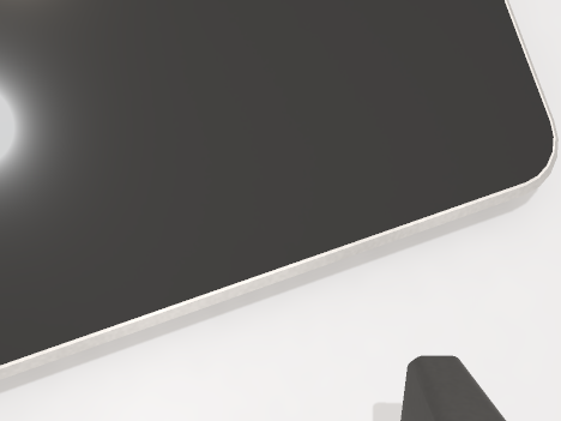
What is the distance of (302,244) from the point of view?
122 millimetres

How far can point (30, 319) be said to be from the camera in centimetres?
11.0

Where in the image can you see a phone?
(82, 142)

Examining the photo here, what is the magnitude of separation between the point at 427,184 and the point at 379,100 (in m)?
0.02

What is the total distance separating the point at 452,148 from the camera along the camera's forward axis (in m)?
0.13

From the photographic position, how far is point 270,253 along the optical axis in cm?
12.0

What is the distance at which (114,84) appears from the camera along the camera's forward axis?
0.388 feet

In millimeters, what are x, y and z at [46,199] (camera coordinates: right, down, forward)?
(-35, -2, 113)

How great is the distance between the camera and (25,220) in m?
0.11

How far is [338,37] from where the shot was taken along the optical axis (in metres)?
0.13

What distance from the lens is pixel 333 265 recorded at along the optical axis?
131mm

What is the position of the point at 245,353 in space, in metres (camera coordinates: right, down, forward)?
(-0.006, 0.023, 0.125)
